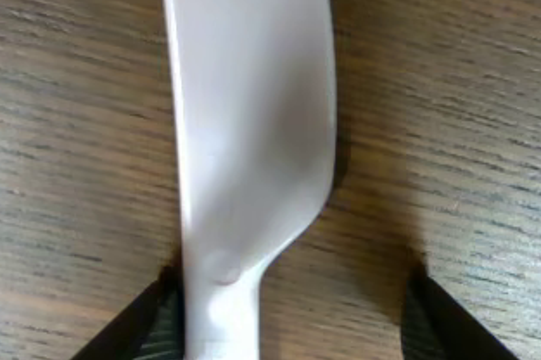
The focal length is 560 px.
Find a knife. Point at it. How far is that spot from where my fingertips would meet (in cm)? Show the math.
Where the fingertips would meet: pixel (291, 307), depth ≈ 9.5 cm
Knife: pixel (244, 56), depth ≈ 7.6 cm
Ahead = object depth - fingertip depth = 7.6 - 9.5 = -1.9 cm
Right of the fingertips ≈ -0.6 cm
Down from the fingertips ≈ -4.1 cm
Total distance = √(ahead² + right² + down²) = √((-1.9)² + (-0.6)² + (-4.1)²) = 4.6 cm
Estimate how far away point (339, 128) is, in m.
0.084
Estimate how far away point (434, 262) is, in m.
0.094
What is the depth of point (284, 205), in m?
0.086
